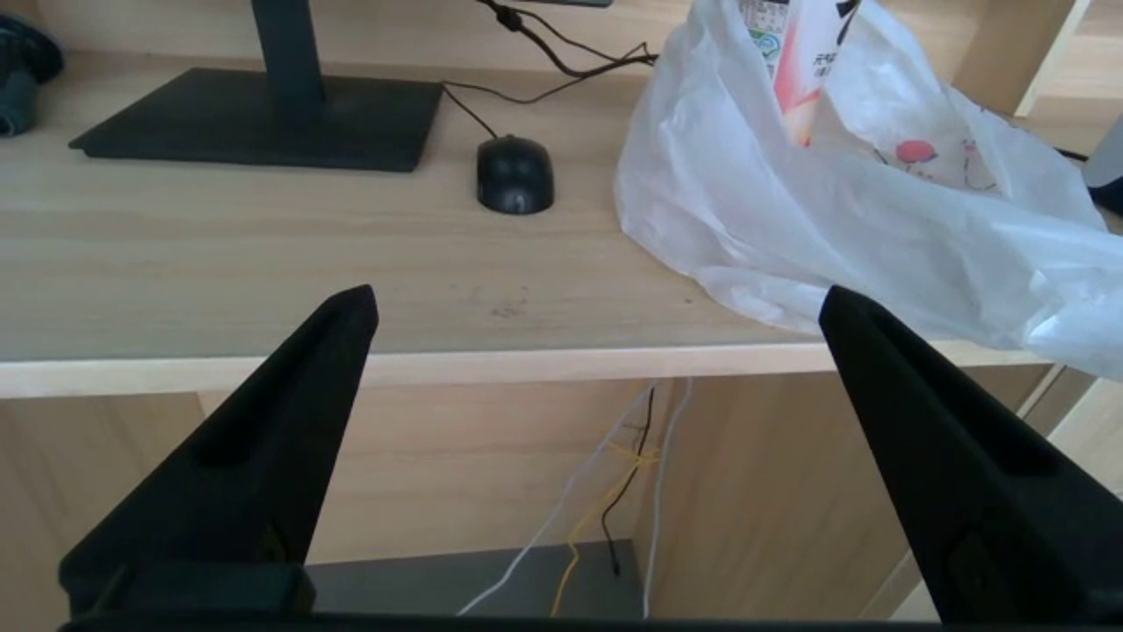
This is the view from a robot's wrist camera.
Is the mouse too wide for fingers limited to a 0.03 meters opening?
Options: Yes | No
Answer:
Yes
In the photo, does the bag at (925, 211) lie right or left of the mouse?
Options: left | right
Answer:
right
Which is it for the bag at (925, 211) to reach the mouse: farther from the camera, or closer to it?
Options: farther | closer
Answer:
farther
